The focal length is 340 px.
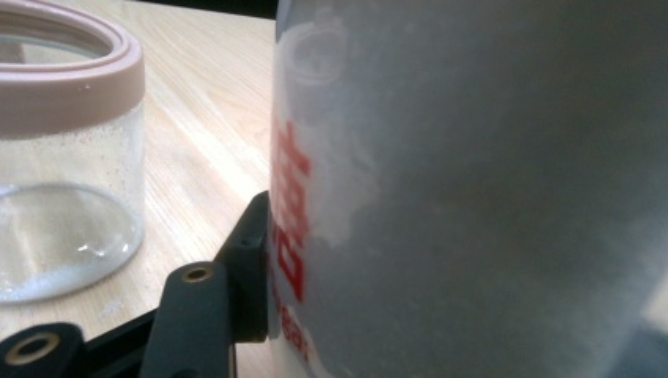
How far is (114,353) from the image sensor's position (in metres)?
0.067

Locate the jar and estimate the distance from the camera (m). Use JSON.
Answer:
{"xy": [66, 148], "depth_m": 0.105}

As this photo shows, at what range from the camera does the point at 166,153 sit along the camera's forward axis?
23.4 cm

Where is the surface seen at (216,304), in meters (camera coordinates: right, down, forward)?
(-0.023, 0.023, 0.068)

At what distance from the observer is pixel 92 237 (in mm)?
133

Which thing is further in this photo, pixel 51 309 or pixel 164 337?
pixel 51 309

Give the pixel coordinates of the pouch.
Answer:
[440,189]

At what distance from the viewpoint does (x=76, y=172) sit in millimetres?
113

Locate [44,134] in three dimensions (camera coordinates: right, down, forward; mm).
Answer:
(-82, -16, 97)

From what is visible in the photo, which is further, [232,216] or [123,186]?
[232,216]

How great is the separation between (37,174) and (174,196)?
100mm

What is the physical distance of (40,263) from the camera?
0.124 m

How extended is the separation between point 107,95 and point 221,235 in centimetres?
10.0

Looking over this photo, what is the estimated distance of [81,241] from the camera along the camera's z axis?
0.130 meters

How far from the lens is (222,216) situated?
0.661 ft

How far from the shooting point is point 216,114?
29.6 cm

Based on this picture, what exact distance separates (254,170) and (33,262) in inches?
5.50

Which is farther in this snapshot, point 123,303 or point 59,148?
point 123,303

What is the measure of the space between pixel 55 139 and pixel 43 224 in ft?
0.117
